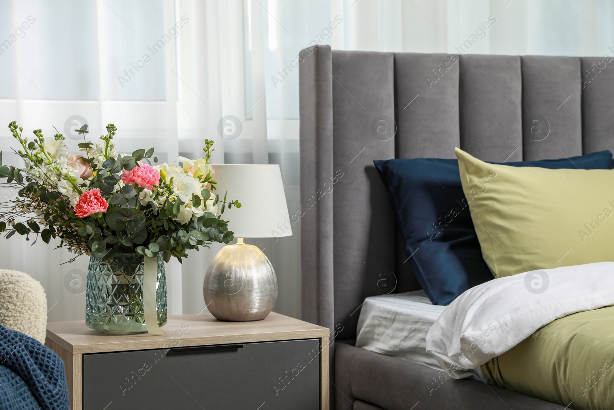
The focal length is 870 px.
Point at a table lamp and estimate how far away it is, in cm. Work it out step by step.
Position in the image: (241, 259)
Opposite edges: (236, 321), (258, 165)
Span in the image = √((258 - 236)² + (321 - 165)²) = 158 px
Actual span ≈ 30.2 cm
Distance = focal length × actual span / span in the image = 870 × 30.2 / 158 = 166.3 cm
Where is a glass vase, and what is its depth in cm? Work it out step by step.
Position in the image: (121, 294)
Opposite edges: (98, 330), (158, 253)
Span in the image = √((158 - 98)² + (330 - 253)²) = 98 px
Actual span ≈ 17.3 cm
Distance = focal length × actual span / span in the image = 870 × 17.3 / 98 = 153.6 cm
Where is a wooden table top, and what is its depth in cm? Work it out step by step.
Position in the image: (184, 334)
Opposite edges: (49, 337), (327, 329)
Span in the image = √((327 - 49)² + (337 - 329)²) = 278 px
Actual span ≈ 49.9 cm
Distance = focal length × actual span / span in the image = 870 × 49.9 / 278 = 156.2 cm
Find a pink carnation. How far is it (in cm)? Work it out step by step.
Position in the image: (142, 176)
Opposite edges: (121, 176), (159, 177)
Span in the image = √((159 - 121)² + (177 - 176)²) = 38 px
Actual span ≈ 6.4 cm
Distance = focal length × actual span / span in the image = 870 × 6.4 / 38 = 146.5 cm
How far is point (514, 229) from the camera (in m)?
1.687
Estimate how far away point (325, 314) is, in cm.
184.0
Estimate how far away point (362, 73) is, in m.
1.942
